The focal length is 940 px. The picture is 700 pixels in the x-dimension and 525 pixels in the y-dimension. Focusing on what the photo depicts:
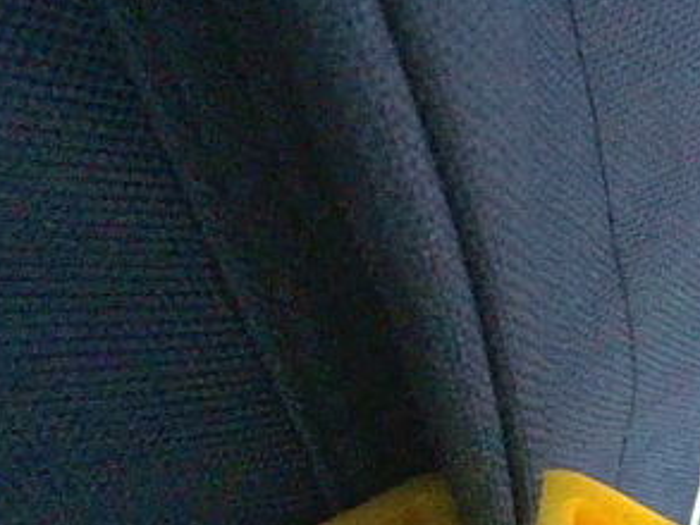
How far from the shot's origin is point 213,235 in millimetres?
69

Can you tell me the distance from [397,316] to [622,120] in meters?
0.03

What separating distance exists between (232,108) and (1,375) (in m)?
0.03

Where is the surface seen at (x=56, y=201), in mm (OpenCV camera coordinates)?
(-19, -4, 65)

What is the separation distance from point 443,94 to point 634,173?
0.117ft

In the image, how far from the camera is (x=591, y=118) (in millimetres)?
80

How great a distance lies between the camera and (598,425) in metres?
0.10

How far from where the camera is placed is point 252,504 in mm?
82

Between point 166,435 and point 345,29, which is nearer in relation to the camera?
point 345,29

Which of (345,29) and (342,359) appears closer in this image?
(345,29)

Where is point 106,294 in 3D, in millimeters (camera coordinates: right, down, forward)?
(-17, 2, 70)

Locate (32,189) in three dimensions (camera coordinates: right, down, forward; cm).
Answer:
(-2.1, -0.5, 6.5)

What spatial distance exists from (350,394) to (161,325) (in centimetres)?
1.6

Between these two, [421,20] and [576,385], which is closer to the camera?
[421,20]

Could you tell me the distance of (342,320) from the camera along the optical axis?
0.240ft

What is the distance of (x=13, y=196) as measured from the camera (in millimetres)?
64

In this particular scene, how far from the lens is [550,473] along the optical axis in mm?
86

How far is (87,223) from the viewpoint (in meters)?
0.07

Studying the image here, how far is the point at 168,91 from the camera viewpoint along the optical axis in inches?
2.46

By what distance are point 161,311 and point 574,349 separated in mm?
37
